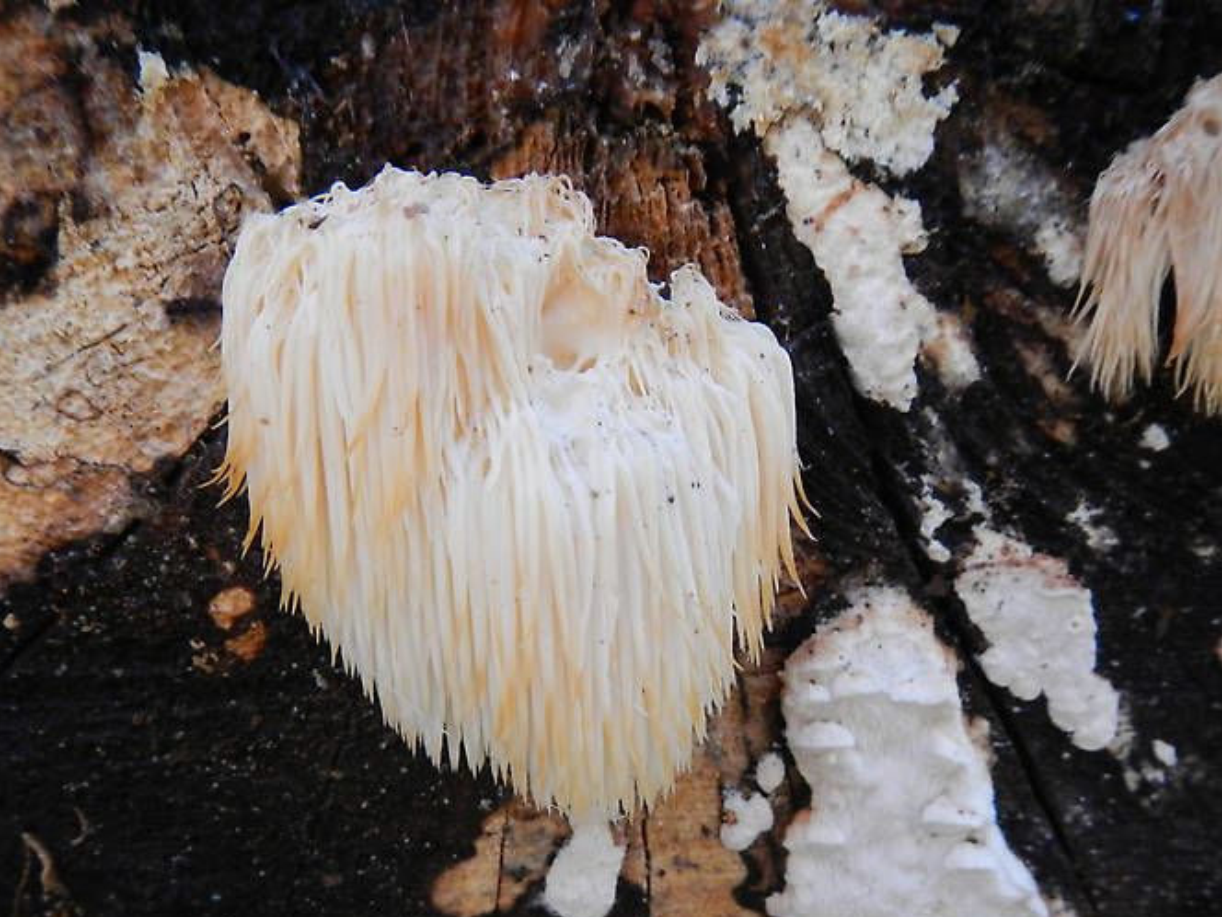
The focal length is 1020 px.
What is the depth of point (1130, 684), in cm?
17.1
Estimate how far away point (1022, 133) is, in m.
0.15
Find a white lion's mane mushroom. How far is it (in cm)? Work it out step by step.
Position in the image: (510, 472)
Endpoints: (311, 201), (698, 737)
Size in pixels = sqrt((698 - 311)^2 + (737 - 201)^2) = 661 px
Real size ≈ 8.8 cm
Depth = focal length * real size / size in pixels = 1020 * 8.8 / 661 = 13.6 cm
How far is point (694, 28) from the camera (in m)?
0.15
